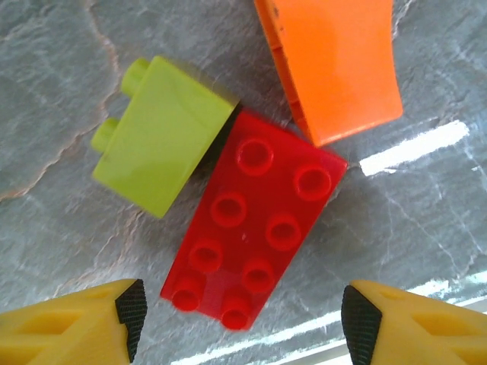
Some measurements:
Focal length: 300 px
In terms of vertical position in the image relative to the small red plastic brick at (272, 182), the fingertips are further down.
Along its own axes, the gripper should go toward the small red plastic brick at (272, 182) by 0.7 centimetres to the right and 3.8 centimetres up.
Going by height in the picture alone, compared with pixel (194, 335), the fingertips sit higher.
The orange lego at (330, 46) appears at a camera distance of 5.7 centimetres.
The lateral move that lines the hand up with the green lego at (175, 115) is 1.5 centimetres to the left.
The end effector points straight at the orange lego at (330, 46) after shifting 1.6 centimetres to the right and 7.1 centimetres up.
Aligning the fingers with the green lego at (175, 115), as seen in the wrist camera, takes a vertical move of 5.7 centimetres up.
